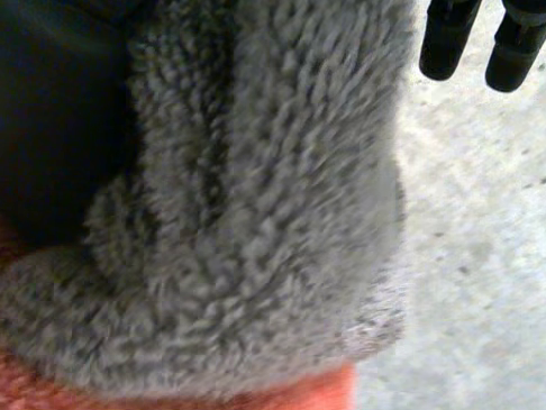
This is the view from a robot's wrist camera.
Say the depth of point column 467, row 71. Report lengths in cm. Return JSON.
=> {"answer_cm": 52.1}
Point column 524, row 198 is how far from the camera, in cm? Return JSON.
=> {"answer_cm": 51.2}
Could you estimate how far point column 460, row 270 is from the camera, in cm? Return JSON.
=> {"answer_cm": 52.5}
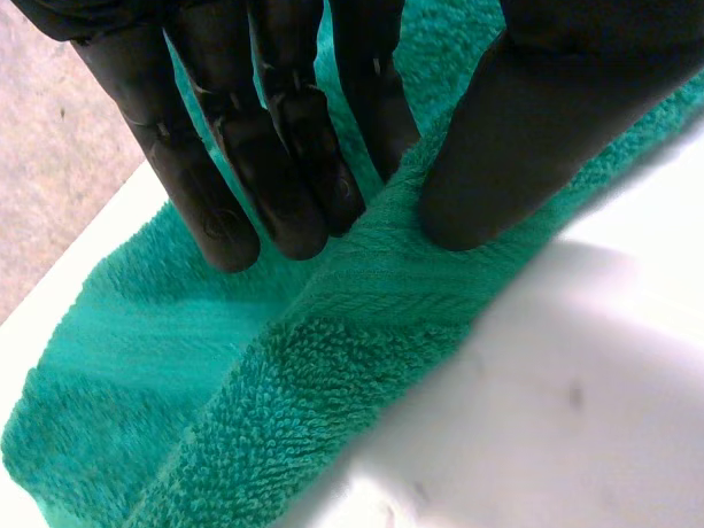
Say the depth of point column 99, row 193. Report lengths in cm. Return JSON.
=> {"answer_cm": 56.0}
Point column 5, row 346 is how far from the camera, in cm? Return JSON.
=> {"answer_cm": 45.7}
Could you estimate how far point column 121, row 136 is from the camera, in cm? Return JSON.
=> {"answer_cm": 56.2}
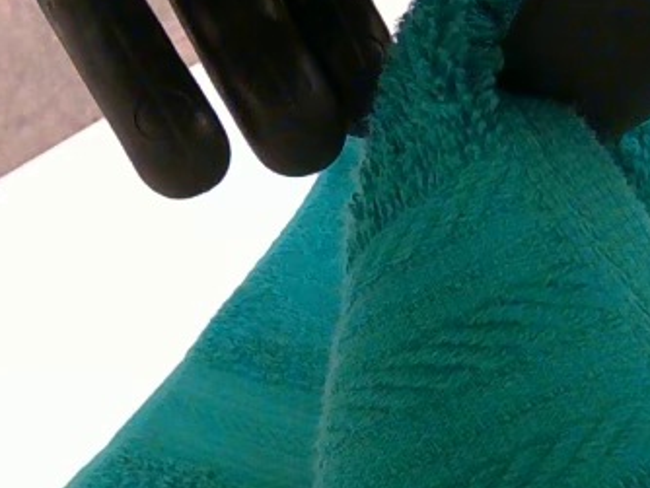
Say the depth of point column 37, row 453. Report lengths in cm. Return JSON.
=> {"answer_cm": 31.5}
Point column 69, row 216 is how far from the camera, in cm? Return JSON.
=> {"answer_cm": 49.3}
Could you estimate how far point column 67, row 249 is from the camera, in cm? Return JSON.
=> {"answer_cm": 45.5}
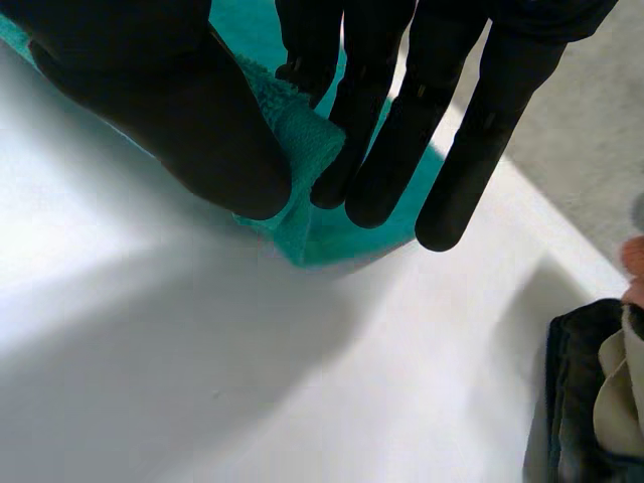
Say the depth of point column 611, row 90. Report lengths in cm. Return JSON.
=> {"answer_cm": 49.0}
Point column 168, row 249 is how far from the camera, in cm? Return JSON.
=> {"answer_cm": 16.9}
Could you estimate how far point column 529, row 226 is from the camera, in cm? Return JSON.
=> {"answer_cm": 44.5}
